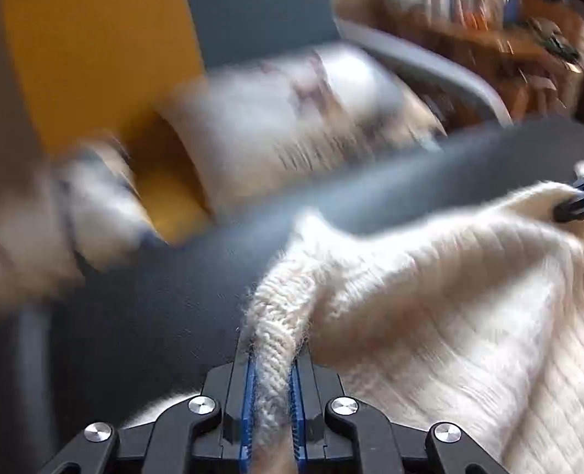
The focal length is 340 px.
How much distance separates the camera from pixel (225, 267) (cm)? About 22.3 cm from the camera.
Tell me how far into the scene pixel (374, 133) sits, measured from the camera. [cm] Looks like 57.9 cm.
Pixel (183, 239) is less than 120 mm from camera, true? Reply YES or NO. NO
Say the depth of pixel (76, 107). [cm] Approximately 45.2 cm.
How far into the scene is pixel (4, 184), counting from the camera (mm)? It's 401 mm away.
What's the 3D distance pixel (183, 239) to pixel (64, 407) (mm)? Around 146 mm, point to point.
